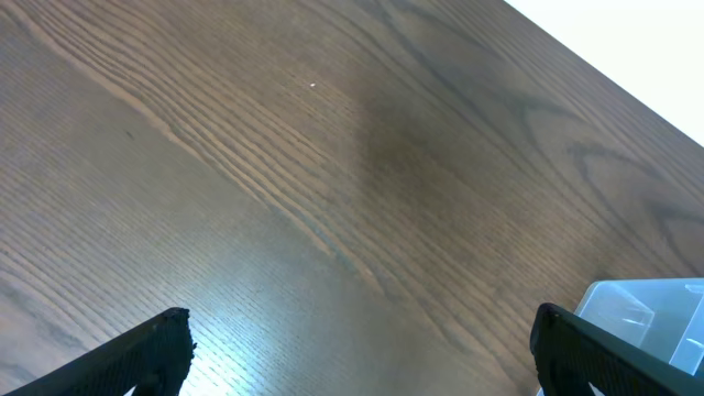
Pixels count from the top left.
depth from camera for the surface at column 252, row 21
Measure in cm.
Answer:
The surface at column 252, row 21 sits about 37.5 cm away.
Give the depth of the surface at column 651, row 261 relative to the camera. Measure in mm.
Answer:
401 mm, roughly.
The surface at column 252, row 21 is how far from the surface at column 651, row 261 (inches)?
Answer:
The distance is about 20.3 in.
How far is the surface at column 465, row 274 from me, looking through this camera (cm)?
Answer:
Around 36.7 cm.
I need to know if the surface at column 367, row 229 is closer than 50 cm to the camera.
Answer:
Yes
